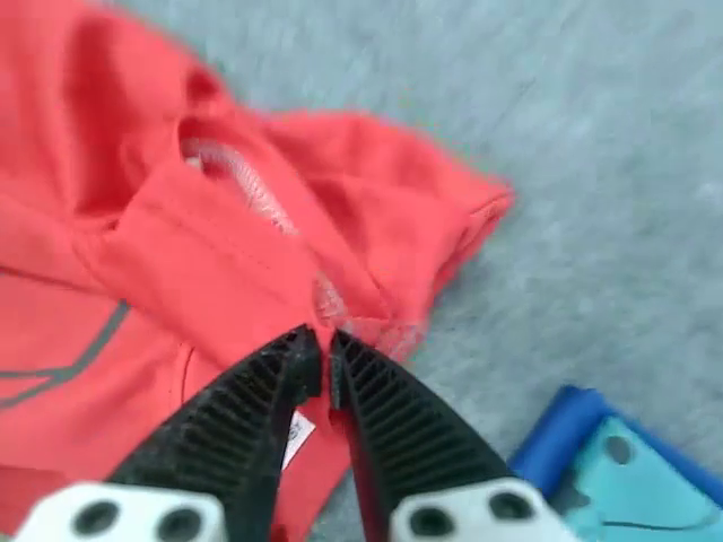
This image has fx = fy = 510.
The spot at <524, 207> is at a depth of 19.7 centimetres.
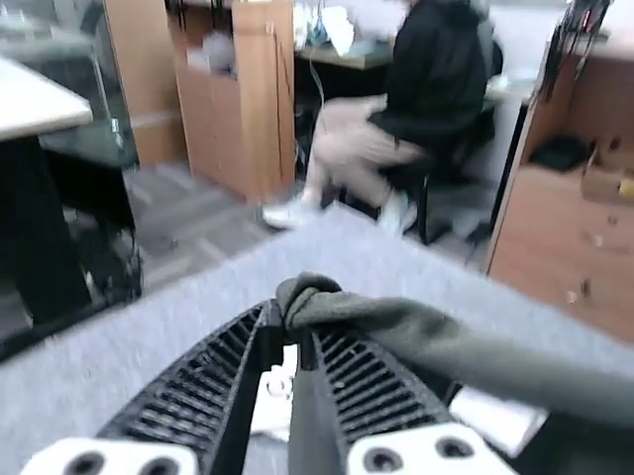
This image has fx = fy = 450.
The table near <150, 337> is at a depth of 54.5 centimetres.
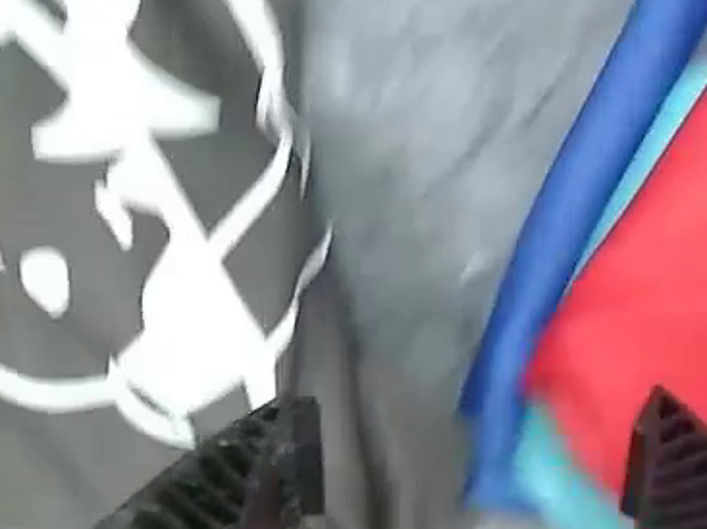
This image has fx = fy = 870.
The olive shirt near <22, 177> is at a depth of 20.4 centimetres.
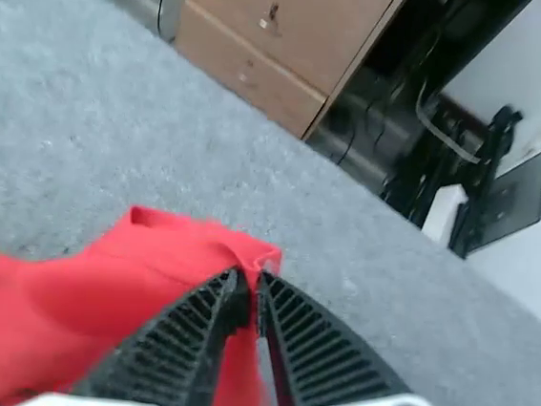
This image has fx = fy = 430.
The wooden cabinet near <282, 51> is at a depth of 114.7 centimetres.
